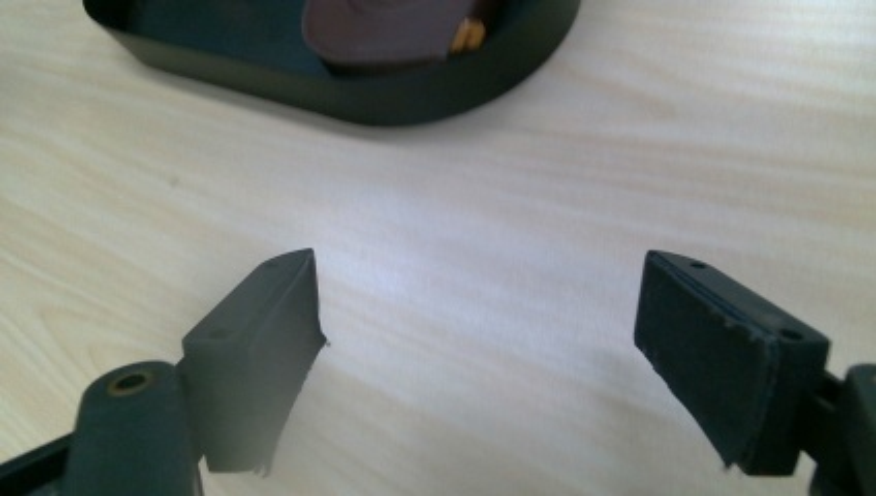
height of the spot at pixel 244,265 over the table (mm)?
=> 0 millimeters
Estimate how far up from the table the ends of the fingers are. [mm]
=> 43 millimeters
